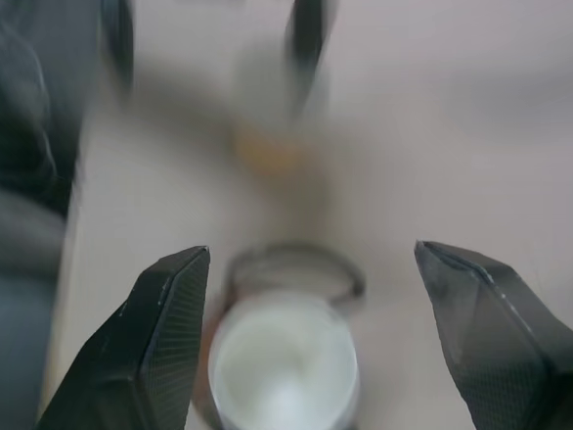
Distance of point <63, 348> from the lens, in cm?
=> About 25.5 cm from the camera.
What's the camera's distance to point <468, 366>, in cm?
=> About 7.6 cm.
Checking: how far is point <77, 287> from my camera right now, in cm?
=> It's 27.6 cm away.
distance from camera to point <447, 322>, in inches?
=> The camera is 3.3 in from point <447, 322>.
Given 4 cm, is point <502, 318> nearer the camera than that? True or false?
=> false
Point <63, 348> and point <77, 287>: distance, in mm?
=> About 43 mm apart.
